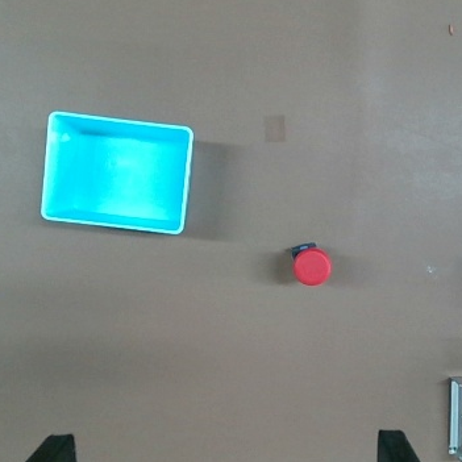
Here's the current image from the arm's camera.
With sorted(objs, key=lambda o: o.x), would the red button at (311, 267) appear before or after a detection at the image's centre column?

after

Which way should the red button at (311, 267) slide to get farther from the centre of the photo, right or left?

right

